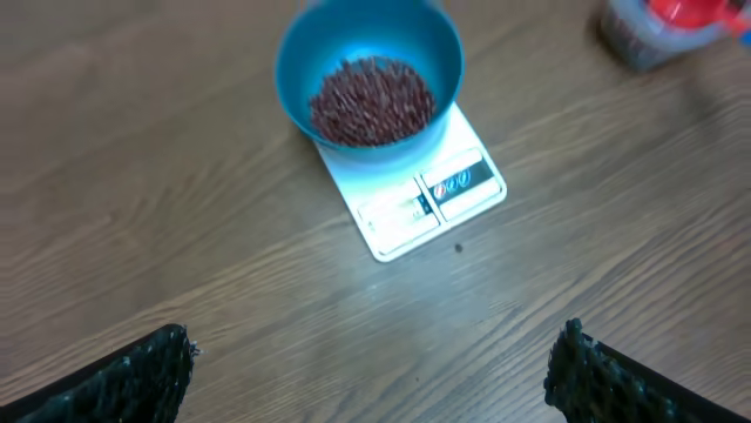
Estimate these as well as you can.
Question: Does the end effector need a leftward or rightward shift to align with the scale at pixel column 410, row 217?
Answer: Right.

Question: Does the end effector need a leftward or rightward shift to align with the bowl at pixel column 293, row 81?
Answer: Left.

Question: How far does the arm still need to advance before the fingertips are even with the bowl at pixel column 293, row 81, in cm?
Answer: Approx. 31.4 cm.

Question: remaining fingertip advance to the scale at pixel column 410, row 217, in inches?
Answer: Approx. 10.8 in.

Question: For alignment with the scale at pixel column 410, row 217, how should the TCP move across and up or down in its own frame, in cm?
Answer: Right: 3.3 cm and down: 10.3 cm.

